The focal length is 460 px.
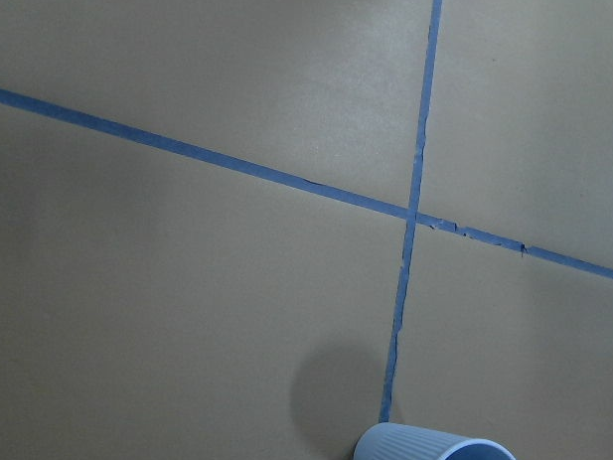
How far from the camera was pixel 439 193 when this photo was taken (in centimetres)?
42.1

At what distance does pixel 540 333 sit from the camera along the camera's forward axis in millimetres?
438

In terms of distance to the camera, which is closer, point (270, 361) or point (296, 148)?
point (270, 361)

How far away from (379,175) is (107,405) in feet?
0.889

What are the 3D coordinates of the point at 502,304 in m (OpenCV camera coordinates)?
(0.182, 0.069, 0.427)

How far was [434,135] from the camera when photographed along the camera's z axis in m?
0.428

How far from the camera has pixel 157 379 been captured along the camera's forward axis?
0.315 m

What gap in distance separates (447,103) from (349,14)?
0.123 metres

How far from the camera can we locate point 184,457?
1.027ft

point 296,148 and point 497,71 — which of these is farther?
point 497,71

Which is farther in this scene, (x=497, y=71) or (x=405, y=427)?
(x=497, y=71)

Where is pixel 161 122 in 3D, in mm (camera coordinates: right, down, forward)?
(-106, -79, 342)

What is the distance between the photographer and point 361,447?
34.6cm

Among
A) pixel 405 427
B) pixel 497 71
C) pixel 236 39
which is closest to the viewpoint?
pixel 405 427

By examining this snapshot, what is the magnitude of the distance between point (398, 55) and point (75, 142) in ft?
0.937

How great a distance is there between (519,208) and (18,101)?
0.430 meters

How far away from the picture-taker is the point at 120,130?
330 millimetres

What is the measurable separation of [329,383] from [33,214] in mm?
241

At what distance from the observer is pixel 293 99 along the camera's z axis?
0.383 meters

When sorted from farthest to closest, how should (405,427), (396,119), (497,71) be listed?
(497,71), (396,119), (405,427)

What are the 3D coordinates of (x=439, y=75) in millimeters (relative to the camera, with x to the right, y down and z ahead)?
(127, -148, 441)

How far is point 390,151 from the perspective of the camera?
409mm

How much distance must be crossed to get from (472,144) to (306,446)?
30.8 cm
